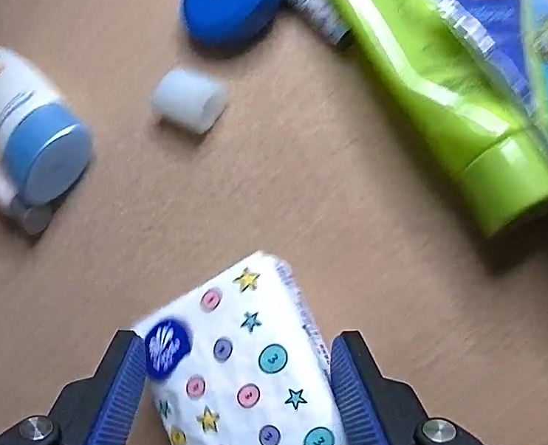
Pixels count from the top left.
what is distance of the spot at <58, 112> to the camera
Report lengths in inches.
7.2 in.
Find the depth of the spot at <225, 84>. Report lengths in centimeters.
17.8 cm.
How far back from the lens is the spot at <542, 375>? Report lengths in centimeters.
11.2 cm.
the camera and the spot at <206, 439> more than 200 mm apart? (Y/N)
N.
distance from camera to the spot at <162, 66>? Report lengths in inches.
7.7 in.
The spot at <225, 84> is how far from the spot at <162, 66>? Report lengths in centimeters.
3.8 cm.
